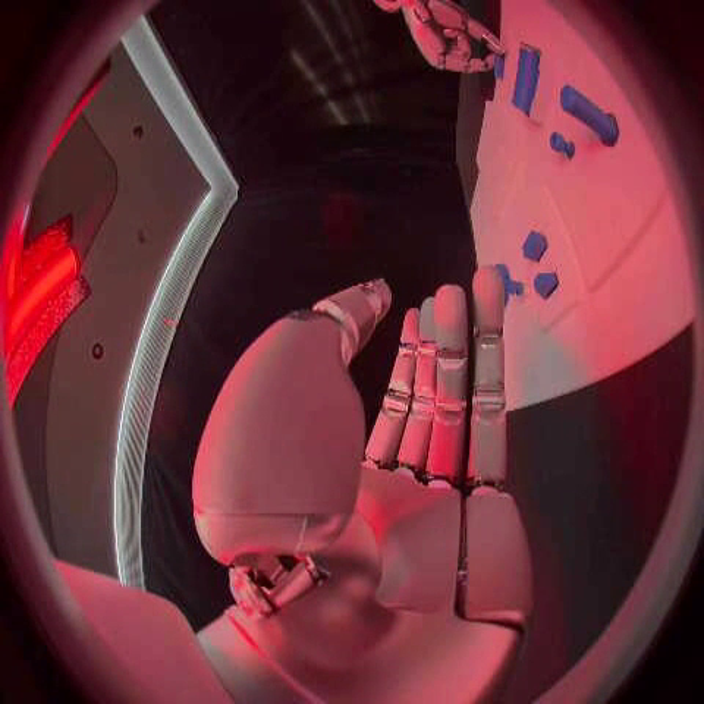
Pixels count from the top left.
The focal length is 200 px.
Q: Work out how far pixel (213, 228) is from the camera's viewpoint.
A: 51.1 in
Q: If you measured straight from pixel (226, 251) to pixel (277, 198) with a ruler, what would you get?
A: 19.1 in
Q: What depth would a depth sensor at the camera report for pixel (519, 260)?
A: 7.2 in
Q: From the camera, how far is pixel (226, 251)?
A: 46.8 in
